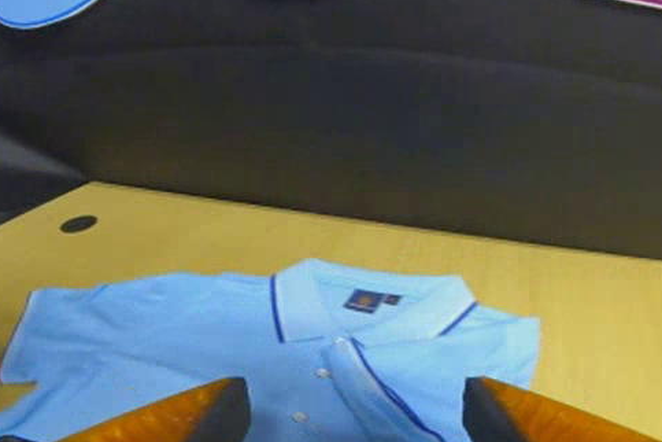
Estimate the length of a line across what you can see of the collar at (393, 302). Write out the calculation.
Real size ≈ 17.8 cm
Opposite edges: (271, 300), (474, 304)
Apparent size = √((474 − 271)² + (304 − 300)²) = 203 px
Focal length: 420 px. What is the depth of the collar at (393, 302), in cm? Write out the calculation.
Depth = focal length × real size ÷ apparent size = 420 × 17.8 ÷ 203 = 36.8 cm
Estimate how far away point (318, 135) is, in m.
0.405
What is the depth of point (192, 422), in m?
0.108
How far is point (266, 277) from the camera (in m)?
0.385
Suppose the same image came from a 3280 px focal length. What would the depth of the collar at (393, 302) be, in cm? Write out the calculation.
Depth = focal length × real size ÷ apparent size = 3280 × 17.8 ÷ 203 = 287.6 cm
